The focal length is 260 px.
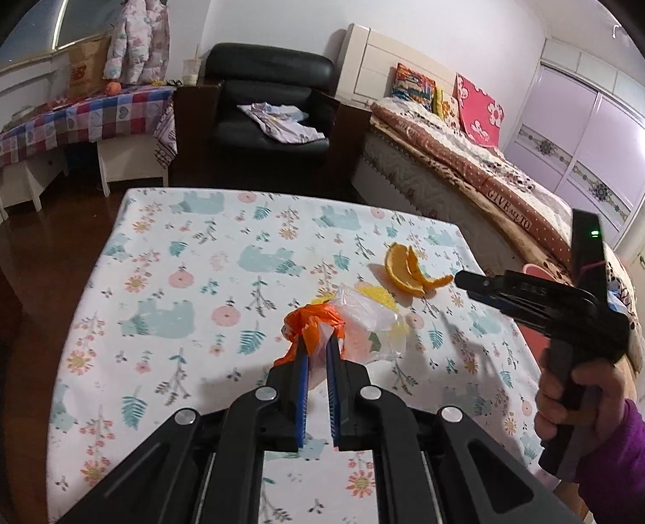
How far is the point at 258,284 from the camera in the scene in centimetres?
23.5

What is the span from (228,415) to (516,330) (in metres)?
0.362

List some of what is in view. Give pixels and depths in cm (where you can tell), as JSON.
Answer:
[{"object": "black armchair", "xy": [271, 91], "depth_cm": 127.3}, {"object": "bed", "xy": [490, 176], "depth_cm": 72.0}, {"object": "orange peel", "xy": [406, 274], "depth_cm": 28.3}, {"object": "floral tablecloth", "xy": [184, 287], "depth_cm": 20.8}, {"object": "checked cloth", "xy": [74, 121]}]

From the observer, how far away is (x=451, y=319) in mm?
267

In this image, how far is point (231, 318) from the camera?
20.1 cm

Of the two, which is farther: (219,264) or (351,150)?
(351,150)

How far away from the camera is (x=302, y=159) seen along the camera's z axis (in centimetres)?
114.9

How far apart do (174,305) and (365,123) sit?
1.242m

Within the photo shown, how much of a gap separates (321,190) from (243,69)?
904 mm

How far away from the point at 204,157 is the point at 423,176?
92.1 cm

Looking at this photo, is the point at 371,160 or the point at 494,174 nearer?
the point at 494,174

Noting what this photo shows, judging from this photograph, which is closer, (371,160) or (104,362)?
(104,362)

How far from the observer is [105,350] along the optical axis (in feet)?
0.454

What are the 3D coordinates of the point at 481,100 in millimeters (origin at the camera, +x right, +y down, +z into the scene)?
(1490, -1551, 1773)

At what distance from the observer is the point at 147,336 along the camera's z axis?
0.536 feet

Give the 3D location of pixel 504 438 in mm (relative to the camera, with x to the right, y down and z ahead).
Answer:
(177, 165, 161)

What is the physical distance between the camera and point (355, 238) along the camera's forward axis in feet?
1.078

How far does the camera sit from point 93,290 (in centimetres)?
16.4
